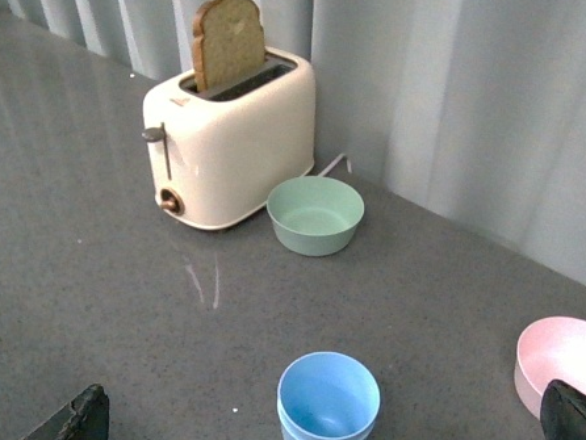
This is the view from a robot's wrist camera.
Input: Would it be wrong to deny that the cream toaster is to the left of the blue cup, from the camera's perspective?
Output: yes
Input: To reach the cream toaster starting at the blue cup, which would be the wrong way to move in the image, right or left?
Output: right
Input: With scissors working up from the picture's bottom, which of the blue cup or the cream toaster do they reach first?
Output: the blue cup
